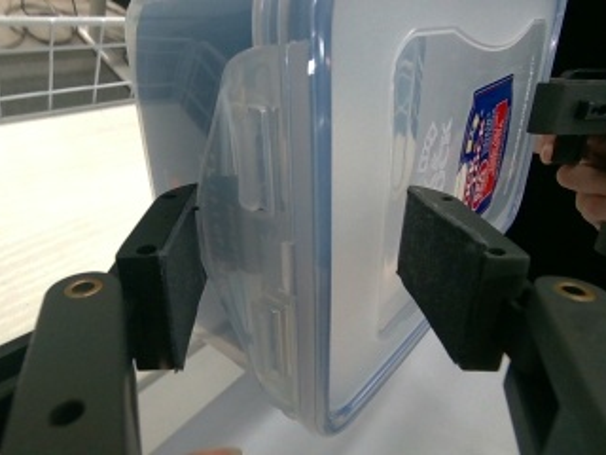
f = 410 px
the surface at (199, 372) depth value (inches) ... 14.1
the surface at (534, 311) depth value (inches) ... 2.7
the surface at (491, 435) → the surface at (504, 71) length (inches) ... 16.1
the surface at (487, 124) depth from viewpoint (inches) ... 7.2
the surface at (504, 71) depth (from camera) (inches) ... 7.2
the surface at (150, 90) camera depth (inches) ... 4.6
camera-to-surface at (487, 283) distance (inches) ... 3.0
